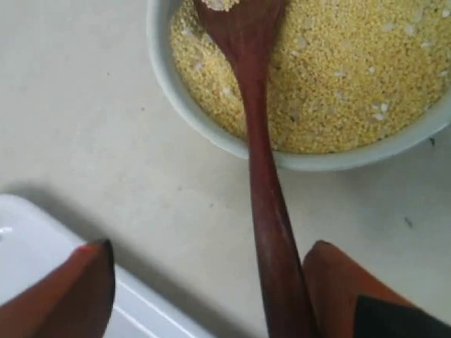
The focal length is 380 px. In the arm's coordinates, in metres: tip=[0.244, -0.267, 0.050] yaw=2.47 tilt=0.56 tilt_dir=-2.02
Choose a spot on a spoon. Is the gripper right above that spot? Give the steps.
Spoon: at (268, 207)
Spot straight below the gripper: (229, 257)
Offset right in the image ≈ 0.017 m
Offset up in the image ≈ 0.017 m
Image right, in the arm's axes = (cos(yaw), sin(yaw)) = (cos(2.47), sin(2.47)) = (-0.783, 0.622)
Image up, in the arm's axes = (-sin(yaw), cos(yaw)) = (-0.622, -0.783)
Move = offset right × image right + offset up × image up = 0.017 × (-0.783, 0.622) + 0.017 × (-0.622, -0.783) = (-0.024, -0.003) m
Goal = tip + move = (0.244, -0.267) + (-0.024, -0.003) = (0.220, -0.270) m
Length of the move = √((-0.024)² + (-0.003)²) = 0.024 m
Lined up (within 0.02 m)? 0.024 ≥ 0.02, so no
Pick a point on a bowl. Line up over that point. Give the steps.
Bowl: at (196, 115)
Spot straight below the gripper: (229, 257)
Offset right in the image ≈ -0.008 m
Offset up in the image ≈ 0.054 m
Image right, in the arm's axes = (cos(yaw), sin(yaw)) = (cos(2.47), sin(2.47)) = (-0.783, 0.622)
Image up, in the arm's axes = (-sin(yaw), cos(yaw)) = (-0.622, -0.783)
Move = offset right × image right + offset up × image up = -0.008 × (-0.783, 0.622) + 0.054 × (-0.622, -0.783) = (-0.027, -0.047) m
Goal = tip + move = (0.244, -0.267) + (-0.027, -0.047) = (0.217, -0.314) m
Length of the move = √((-0.027)² + (-0.047)²) = 0.054 m
Already lined up (within 0.02 m)? 0.054 ≥ 0.02, so no
